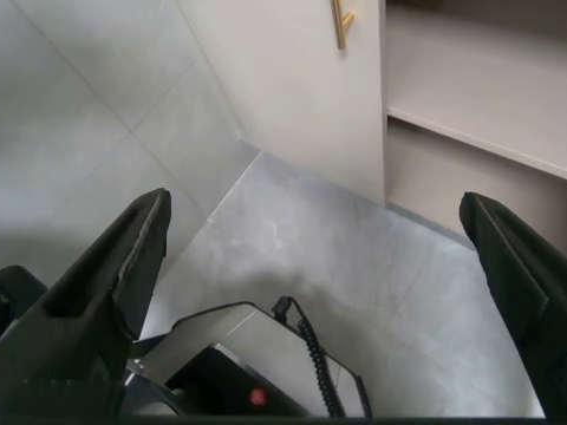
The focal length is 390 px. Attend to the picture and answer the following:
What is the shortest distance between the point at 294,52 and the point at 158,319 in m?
0.840

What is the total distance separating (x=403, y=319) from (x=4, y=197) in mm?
812

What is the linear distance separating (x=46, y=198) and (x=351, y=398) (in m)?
0.637

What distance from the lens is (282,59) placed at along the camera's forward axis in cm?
58.8

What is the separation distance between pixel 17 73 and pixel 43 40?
61 mm

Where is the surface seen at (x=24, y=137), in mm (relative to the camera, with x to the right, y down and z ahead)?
(-411, -119, 618)

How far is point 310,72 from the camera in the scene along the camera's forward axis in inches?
22.31

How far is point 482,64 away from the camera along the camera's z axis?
64.3cm

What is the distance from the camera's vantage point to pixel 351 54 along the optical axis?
48.7 centimetres

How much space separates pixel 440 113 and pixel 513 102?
4.33 inches

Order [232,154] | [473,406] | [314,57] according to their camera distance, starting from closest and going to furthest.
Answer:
[314,57] < [473,406] < [232,154]

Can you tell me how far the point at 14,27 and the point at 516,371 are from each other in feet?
3.367

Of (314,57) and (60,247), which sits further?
(60,247)

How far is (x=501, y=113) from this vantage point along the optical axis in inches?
23.07

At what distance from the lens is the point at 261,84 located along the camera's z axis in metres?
0.695

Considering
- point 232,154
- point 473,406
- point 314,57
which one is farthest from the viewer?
point 232,154

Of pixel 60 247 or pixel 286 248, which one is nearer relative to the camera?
pixel 60 247

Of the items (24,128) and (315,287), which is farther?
(315,287)

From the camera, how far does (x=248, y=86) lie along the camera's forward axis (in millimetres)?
741

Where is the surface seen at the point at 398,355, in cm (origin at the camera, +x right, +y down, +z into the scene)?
(25.4, 31.6, 84.6)

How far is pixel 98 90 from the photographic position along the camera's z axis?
2.190 feet

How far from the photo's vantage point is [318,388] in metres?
0.651

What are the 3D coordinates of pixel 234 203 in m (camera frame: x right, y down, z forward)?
(-0.143, -0.026, 1.138)
